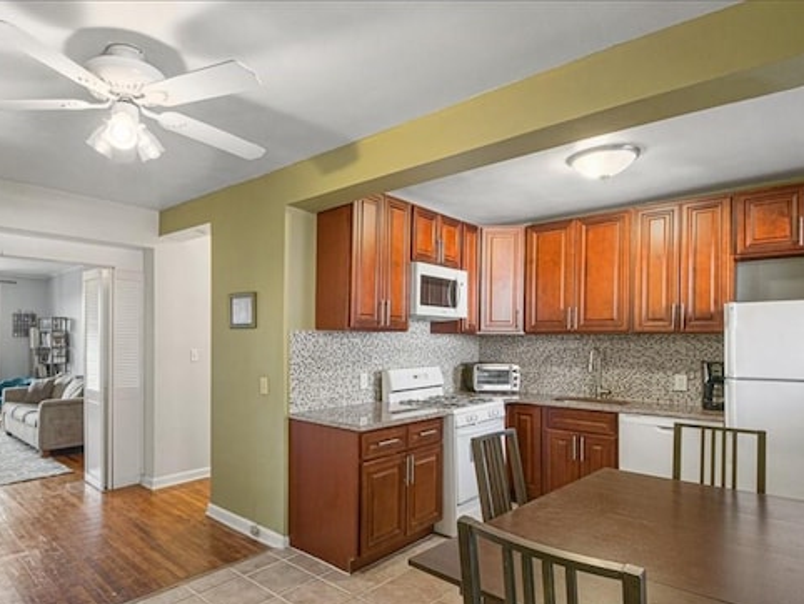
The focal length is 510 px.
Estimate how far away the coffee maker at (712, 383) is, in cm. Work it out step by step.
Opposite edges: (712, 360), (712, 410)
Actual size ≈ 36.3 cm
Apparent size = 410 − 360 = 50 px
Depth = focal length × actual size ÷ apparent size = 510 × 36.3 ÷ 50 = 370.3 cm
